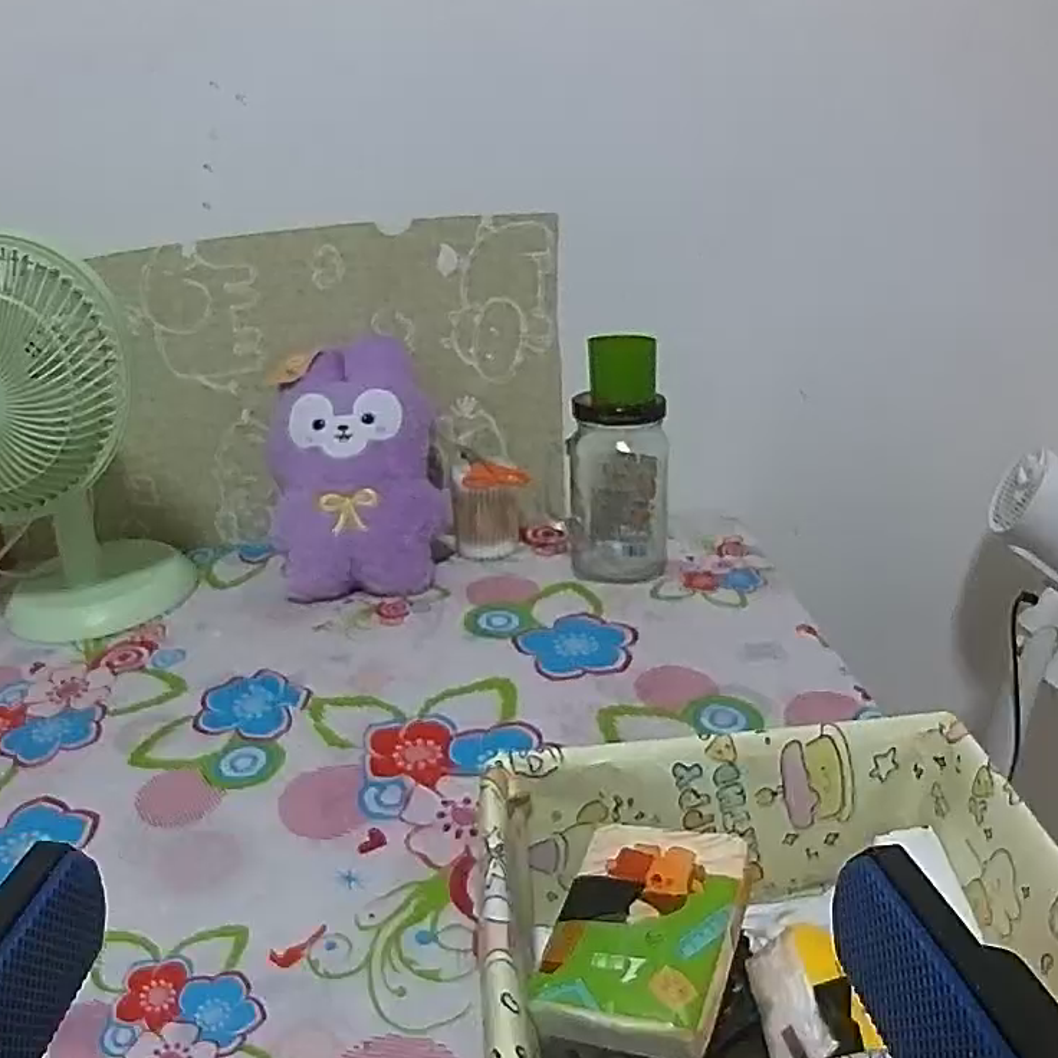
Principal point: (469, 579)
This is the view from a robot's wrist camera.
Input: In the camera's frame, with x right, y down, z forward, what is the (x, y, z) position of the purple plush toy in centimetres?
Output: (-8.2, -6.6, 66.7)
